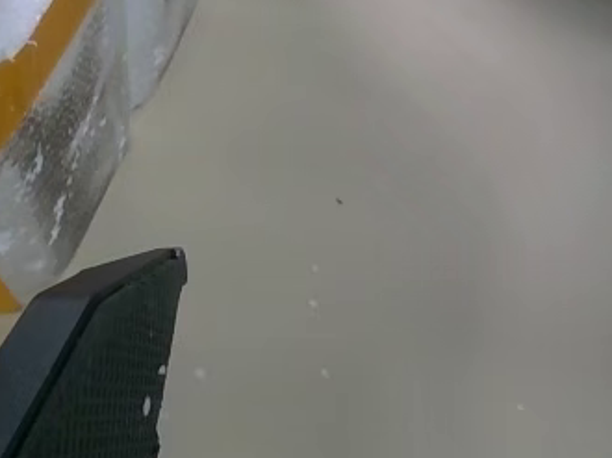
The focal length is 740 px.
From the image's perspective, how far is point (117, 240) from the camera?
8.54 inches

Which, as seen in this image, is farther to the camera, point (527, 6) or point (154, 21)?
point (527, 6)

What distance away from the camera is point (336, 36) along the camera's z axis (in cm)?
27.9

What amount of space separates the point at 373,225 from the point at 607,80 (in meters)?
0.130

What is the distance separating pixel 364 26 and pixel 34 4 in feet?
0.537

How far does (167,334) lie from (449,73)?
208 mm

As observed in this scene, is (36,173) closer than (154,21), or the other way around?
(36,173)

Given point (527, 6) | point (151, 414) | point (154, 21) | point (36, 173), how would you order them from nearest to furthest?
point (151, 414) → point (36, 173) → point (154, 21) → point (527, 6)

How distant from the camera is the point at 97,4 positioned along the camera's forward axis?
16.7 cm

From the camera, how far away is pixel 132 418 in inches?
3.31

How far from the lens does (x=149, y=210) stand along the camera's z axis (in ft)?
0.736

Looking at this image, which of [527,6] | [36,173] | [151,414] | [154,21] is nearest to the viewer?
[151,414]

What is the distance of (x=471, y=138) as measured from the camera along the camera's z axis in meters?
0.260

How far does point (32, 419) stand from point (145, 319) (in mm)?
25

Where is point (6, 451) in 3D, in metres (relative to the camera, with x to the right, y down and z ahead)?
(-0.024, 0.018, 0.062)

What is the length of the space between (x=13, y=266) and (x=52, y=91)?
4.6cm

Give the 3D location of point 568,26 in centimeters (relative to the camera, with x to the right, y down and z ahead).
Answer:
(11.2, -8.7, 30.4)

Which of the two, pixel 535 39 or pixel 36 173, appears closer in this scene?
pixel 36 173

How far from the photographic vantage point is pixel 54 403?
2.64 inches

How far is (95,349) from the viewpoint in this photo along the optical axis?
75 mm

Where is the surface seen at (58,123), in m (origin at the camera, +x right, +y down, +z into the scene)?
(-0.055, -0.024, 0.167)

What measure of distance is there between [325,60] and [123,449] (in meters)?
0.211

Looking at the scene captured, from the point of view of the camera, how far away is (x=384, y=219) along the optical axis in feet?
0.769
